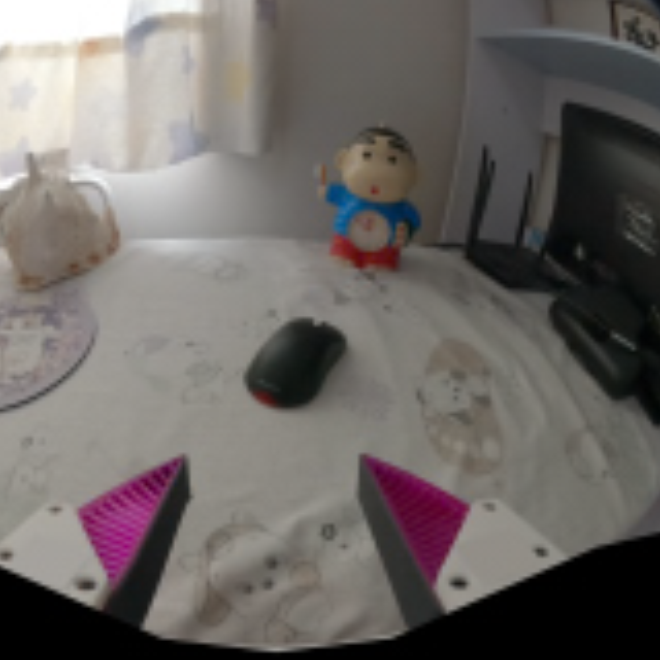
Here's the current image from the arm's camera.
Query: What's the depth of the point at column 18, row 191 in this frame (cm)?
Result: 53
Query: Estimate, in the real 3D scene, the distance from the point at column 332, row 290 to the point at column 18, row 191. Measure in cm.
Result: 74
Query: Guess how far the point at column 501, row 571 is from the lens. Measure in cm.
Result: 7
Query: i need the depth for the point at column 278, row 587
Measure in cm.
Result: 18
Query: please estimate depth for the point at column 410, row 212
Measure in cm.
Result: 52
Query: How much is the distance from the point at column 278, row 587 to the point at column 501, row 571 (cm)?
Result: 16
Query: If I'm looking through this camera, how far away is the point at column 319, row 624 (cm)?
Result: 16
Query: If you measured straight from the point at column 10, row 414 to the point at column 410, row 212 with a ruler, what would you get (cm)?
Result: 57
